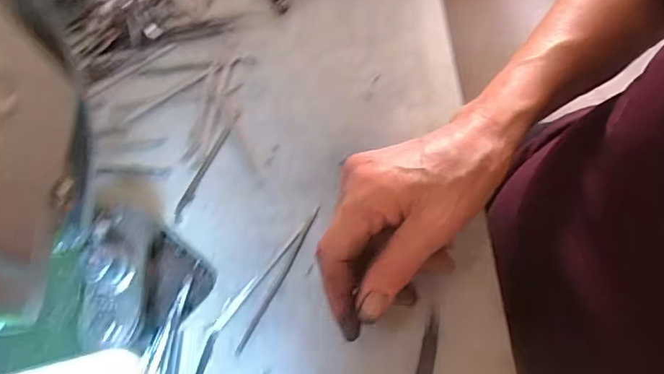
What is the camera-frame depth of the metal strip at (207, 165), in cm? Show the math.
Edge pixels: (233, 119), (174, 223)
True size parallel to the image plane ≈ 8.1 cm
Apparent size = sqrt((233 - 174)^2 + (223 - 119)^2) = 120 px
Focal length ≈ 520 px
Depth = focal length * true size / apparent size = 520 * 8.1 / 120 = 35.1 cm
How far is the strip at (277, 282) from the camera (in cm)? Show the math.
Edge pixels: (317, 209), (238, 355)
True size parallel to the image plane ≈ 10.1 cm
Apparent size = sqrt((317 - 238)^2 + (355 - 209)^2) = 166 px
Depth = focal length * true size / apparent size = 520 * 10.1 / 166 = 31.6 cm
